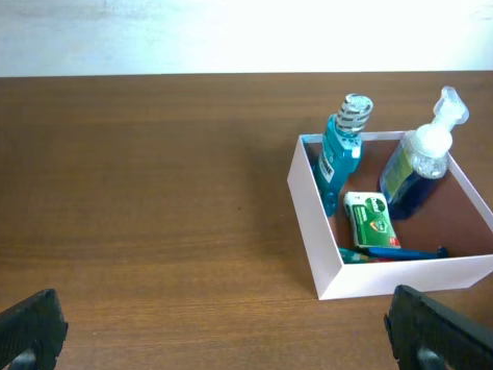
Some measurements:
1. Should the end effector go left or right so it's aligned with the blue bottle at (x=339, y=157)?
right
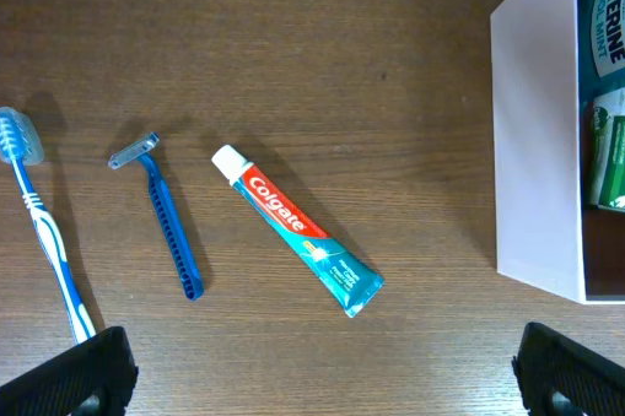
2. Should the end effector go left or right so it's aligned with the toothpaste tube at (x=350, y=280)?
right
